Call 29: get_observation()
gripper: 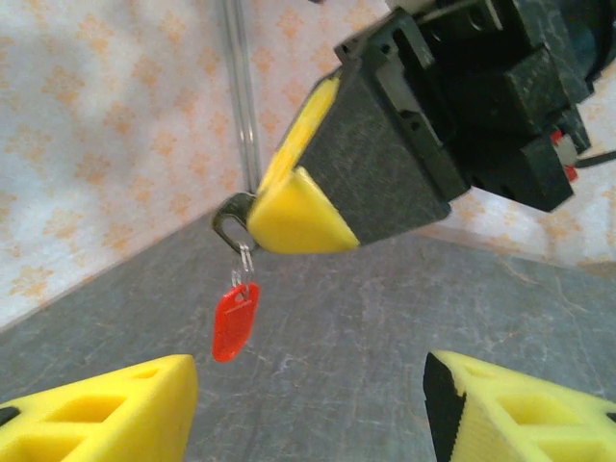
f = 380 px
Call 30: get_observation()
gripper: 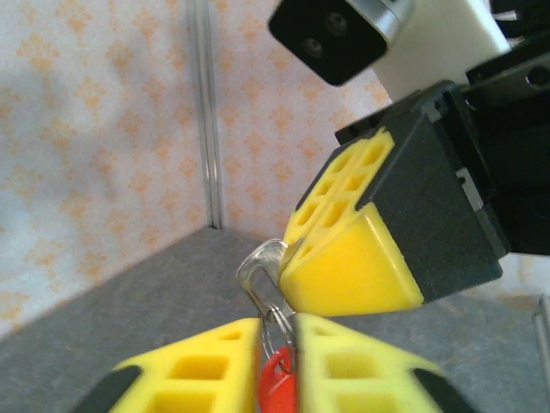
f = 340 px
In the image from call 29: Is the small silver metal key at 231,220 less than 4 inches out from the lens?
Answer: no
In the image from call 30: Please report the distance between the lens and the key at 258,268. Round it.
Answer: Depth: 4 inches.
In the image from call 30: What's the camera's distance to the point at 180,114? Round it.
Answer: 31 inches or so.
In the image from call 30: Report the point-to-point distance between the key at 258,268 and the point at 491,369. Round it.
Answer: Roughly 19 inches.
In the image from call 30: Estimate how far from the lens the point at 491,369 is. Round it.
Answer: The point at 491,369 sits about 18 inches away.
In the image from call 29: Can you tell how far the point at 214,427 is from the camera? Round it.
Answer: Looks like 15 inches.
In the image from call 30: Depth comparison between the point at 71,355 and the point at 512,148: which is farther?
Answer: Looks like the point at 71,355.
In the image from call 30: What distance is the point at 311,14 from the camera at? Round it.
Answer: The camera is 5 inches from the point at 311,14.
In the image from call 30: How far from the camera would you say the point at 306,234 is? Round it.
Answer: Estimated at 4 inches.
